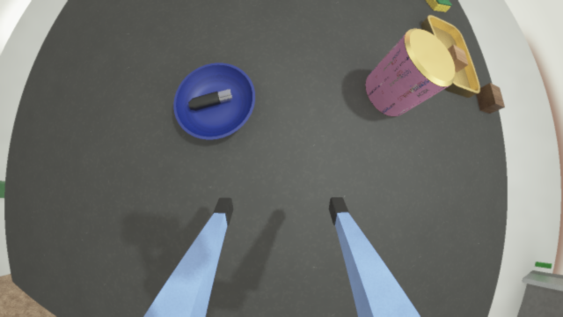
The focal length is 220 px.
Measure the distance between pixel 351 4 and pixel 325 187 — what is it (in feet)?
1.04

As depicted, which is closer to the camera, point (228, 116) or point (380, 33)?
point (228, 116)

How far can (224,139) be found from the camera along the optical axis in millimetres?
254

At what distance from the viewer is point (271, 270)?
0.23 meters

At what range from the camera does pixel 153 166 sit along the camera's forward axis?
0.24 m

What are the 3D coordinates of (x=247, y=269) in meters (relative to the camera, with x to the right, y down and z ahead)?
(-0.039, 0.128, 0.233)

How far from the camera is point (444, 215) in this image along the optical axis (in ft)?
0.87

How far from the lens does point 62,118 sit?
0.768ft

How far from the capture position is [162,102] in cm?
25.4

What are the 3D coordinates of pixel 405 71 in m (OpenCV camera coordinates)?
(0.128, -0.089, 0.191)

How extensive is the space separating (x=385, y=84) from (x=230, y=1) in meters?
0.27

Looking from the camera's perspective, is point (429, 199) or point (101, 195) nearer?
point (101, 195)

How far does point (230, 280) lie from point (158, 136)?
0.20m

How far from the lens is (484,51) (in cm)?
149.7

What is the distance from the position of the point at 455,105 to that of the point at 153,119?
1.570ft

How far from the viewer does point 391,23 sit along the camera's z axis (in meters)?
0.31

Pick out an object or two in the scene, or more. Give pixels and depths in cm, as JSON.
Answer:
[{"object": "plug", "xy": [209, 99], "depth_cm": 23.9}, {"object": "cube", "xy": [490, 99], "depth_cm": 27.7}, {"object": "tray", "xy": [448, 40], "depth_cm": 32.5}, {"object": "block", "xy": [458, 57], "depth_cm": 27.7}, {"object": "can", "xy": [410, 73], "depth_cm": 18.7}]

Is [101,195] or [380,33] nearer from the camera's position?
[101,195]
